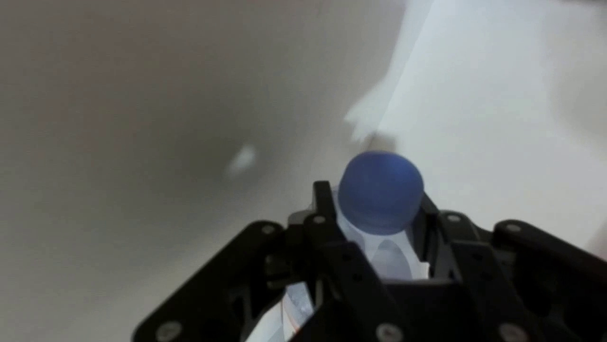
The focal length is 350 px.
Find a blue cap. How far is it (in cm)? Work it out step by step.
Location: (380, 191)
Edge pixels: (364, 231), (396, 154)
Span in the image = √((396 - 364)² + (231 - 154)²) = 83 px
Real span ≈ 3.7 cm
Depth = focal length × real span / span in the image = 350 × 3.7 / 83 = 15.6 cm
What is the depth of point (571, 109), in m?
0.228
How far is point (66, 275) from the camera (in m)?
0.089
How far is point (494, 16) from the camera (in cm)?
23.9
